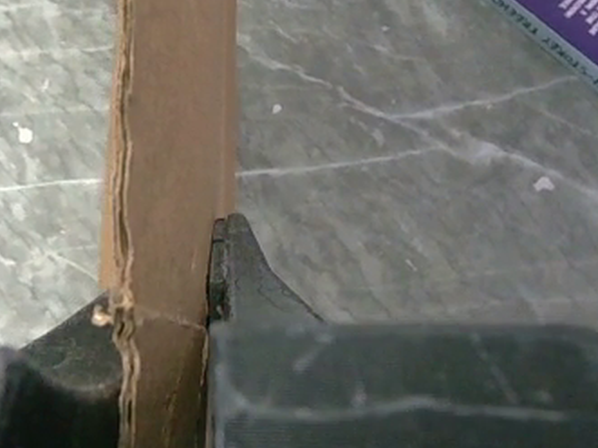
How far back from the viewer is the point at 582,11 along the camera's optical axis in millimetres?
370

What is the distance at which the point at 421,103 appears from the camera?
0.374 meters

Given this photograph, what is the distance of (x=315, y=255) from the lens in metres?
0.354

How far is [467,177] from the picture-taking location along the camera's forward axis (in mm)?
368

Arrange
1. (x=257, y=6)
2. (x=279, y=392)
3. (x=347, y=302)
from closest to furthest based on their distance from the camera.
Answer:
(x=279, y=392) → (x=347, y=302) → (x=257, y=6)

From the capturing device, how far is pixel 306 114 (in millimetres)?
368

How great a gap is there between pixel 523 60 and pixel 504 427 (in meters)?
0.370

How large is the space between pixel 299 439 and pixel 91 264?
31.9 centimetres

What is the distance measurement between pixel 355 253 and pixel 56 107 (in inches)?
6.71

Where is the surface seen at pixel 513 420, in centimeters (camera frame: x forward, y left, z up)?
(4.4, -1.2, -1.1)

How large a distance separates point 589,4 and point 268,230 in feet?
0.672

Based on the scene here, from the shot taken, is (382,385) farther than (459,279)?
No

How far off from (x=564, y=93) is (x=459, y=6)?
72 mm

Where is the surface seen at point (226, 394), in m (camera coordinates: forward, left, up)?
(0.043, 0.004, -0.010)

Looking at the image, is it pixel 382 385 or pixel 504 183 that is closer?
pixel 382 385

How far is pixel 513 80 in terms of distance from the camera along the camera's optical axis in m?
0.380

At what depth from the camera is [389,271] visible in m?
0.356

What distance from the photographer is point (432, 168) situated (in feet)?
1.206

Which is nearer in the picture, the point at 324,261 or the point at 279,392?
the point at 279,392

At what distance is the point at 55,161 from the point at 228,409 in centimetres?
33.5

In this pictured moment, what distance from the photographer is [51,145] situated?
0.355 meters

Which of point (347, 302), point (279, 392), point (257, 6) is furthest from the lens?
point (257, 6)

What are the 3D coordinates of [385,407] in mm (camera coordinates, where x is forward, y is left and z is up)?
(44, -5, -11)
